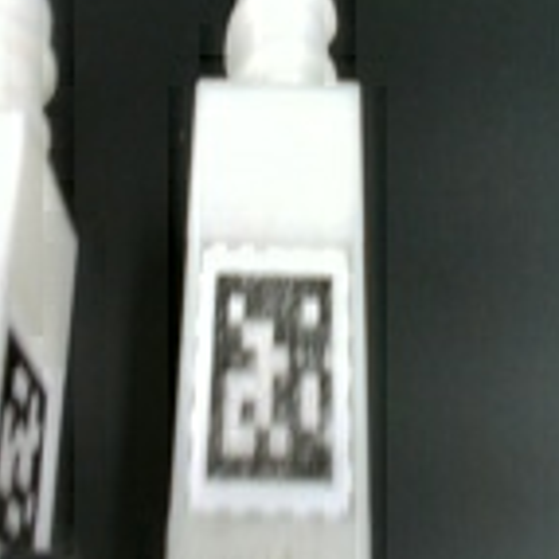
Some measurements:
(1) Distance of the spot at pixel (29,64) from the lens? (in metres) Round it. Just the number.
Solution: 0.13
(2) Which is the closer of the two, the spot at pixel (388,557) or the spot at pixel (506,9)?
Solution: spot at pixel (388,557)
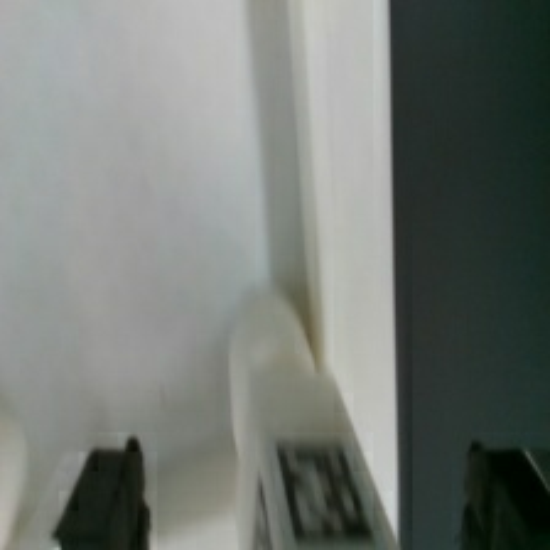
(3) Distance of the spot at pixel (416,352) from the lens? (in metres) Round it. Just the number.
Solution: 0.18
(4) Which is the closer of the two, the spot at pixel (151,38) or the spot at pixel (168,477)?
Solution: spot at pixel (151,38)
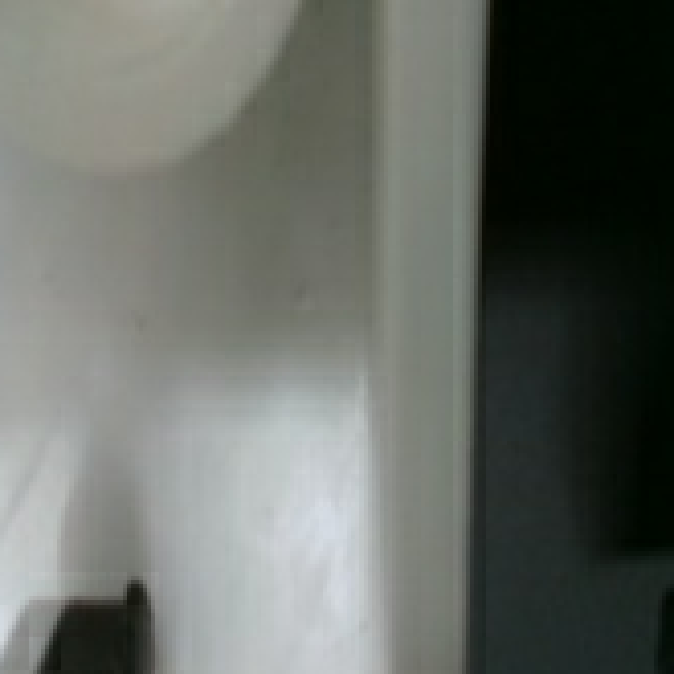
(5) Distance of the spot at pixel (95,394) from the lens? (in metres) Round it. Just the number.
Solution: 0.09
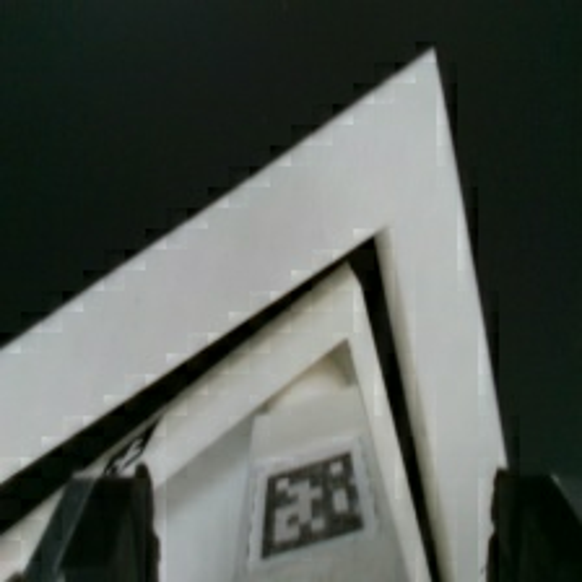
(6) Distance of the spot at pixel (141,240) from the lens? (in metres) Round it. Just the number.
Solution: 0.14
